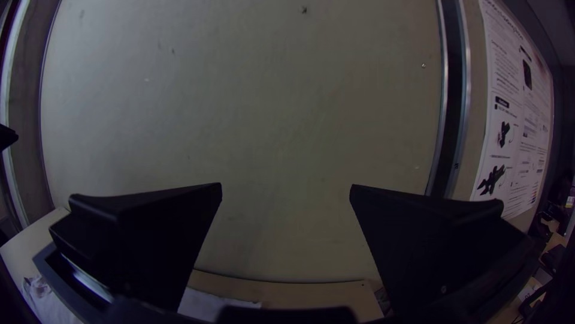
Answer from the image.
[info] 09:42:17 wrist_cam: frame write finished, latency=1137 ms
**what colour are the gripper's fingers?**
black

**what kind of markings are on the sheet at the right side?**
printed text and dark pictures

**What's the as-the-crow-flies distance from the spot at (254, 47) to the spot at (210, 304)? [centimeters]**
58.8 cm

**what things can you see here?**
two gripper fingers, a large flat panel, a printed sheet

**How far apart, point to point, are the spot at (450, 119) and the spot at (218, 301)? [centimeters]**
73.2 cm

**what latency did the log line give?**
1137 ms

